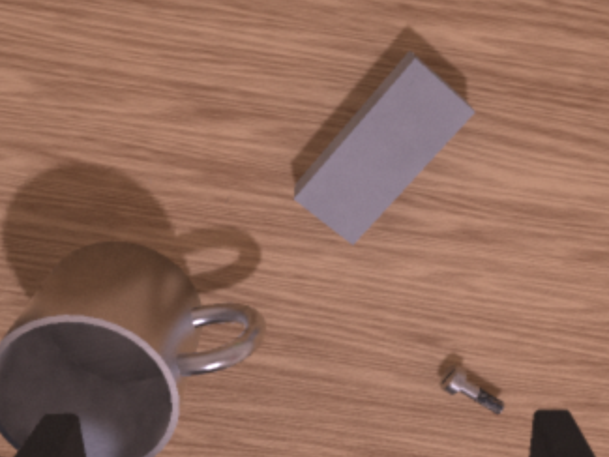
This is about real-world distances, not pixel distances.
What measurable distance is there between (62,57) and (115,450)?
17.8 centimetres

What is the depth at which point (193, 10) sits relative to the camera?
34.6 cm

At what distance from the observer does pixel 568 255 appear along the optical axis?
1.263 feet

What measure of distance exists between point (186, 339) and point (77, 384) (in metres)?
0.078

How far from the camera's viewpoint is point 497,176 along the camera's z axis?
0.371 meters

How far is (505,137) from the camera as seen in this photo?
364mm

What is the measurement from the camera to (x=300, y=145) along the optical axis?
0.367 meters

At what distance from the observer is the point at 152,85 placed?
35.8 cm

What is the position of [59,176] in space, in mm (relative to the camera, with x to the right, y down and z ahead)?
(-115, -24, 375)

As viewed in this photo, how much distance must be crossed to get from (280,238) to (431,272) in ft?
0.255

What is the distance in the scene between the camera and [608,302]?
0.394 metres

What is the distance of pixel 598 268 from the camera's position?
15.25 inches

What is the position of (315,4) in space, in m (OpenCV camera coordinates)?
(0.005, -0.096, 0.344)
